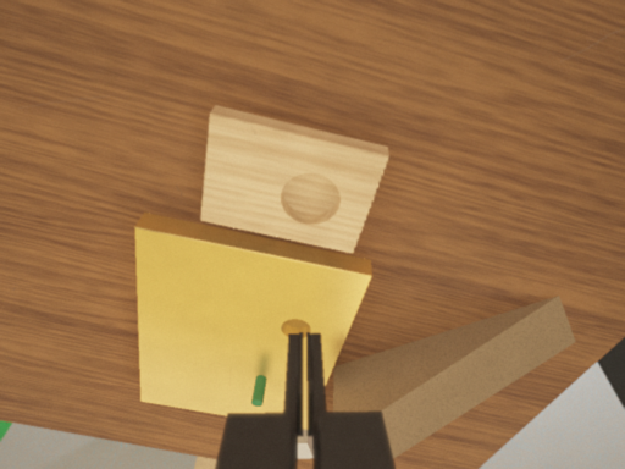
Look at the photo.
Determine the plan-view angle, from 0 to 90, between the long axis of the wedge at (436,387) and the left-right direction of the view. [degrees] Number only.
31
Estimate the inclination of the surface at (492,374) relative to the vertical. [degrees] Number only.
70
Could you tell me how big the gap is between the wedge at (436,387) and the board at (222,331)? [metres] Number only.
0.004
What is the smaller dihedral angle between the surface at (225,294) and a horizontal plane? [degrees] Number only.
0
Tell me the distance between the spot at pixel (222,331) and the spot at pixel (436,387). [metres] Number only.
0.126
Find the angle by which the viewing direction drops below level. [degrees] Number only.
53
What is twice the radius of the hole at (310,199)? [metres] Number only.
0.027
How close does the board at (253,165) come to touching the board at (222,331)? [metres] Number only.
0.009
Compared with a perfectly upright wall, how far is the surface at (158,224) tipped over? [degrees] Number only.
0
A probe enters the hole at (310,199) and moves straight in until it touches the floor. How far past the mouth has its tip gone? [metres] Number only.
0.008
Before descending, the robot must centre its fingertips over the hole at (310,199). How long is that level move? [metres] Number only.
0.003
